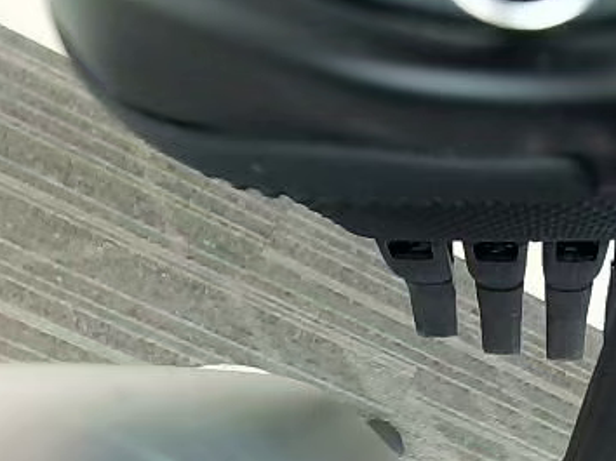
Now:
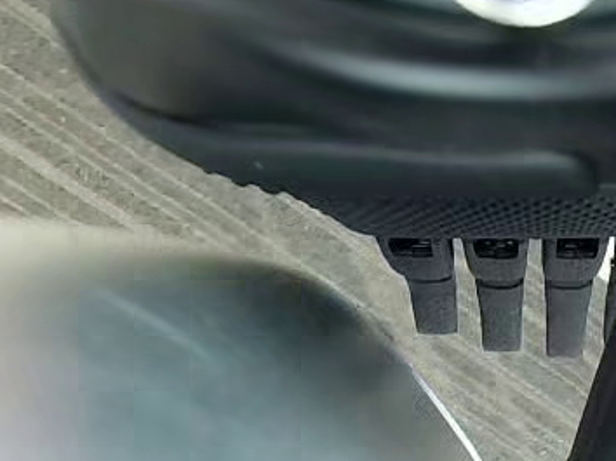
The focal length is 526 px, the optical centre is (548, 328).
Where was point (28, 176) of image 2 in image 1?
[40, 335]
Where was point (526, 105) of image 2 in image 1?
on the gripper
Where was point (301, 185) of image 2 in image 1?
on the gripper
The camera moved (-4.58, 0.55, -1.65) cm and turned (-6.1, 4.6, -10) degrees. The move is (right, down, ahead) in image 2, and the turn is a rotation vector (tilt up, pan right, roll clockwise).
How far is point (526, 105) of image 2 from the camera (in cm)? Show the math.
Match in image 1: it moves with the camera, so can't triangulate
Estimated depth ~ 5.0 cm
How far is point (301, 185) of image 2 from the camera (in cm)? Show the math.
Match in image 1: it moves with the camera, so can't triangulate
Estimated depth ~ 6.9 cm
